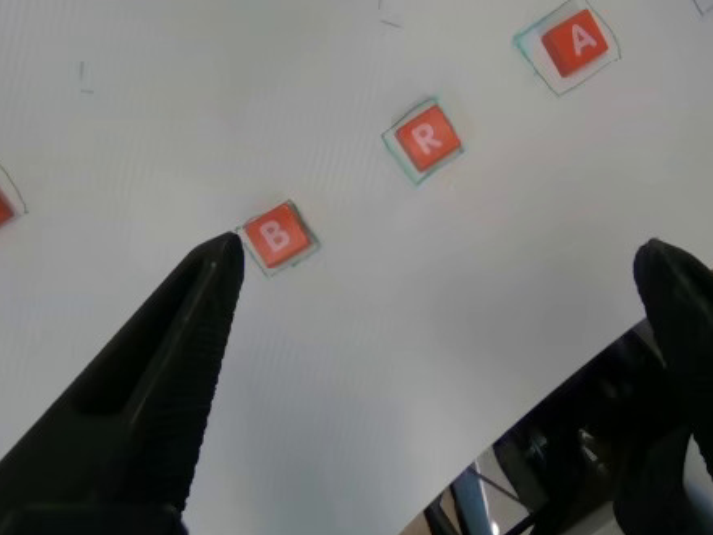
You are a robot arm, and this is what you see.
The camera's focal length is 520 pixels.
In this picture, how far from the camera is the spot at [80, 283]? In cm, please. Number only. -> 32.8
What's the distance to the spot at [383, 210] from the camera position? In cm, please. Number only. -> 33.4
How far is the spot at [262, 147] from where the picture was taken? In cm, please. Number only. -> 32.8
